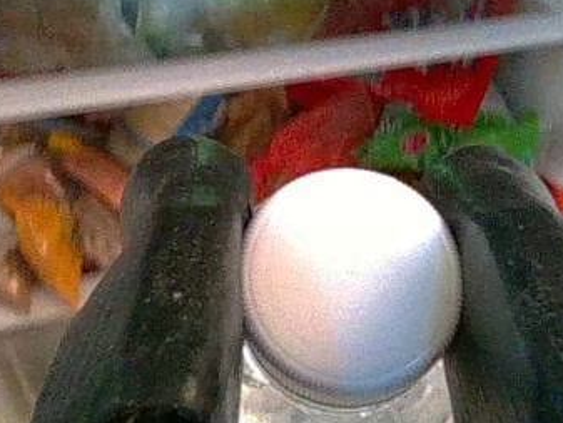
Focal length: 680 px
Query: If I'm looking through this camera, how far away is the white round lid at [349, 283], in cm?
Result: 8.1 cm
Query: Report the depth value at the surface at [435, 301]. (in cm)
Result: 8.1 cm
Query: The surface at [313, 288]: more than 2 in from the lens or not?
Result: yes
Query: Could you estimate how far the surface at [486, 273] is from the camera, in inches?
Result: 2.9 in
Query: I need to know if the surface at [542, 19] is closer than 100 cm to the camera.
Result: yes
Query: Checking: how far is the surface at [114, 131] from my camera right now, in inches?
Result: 21.1 in
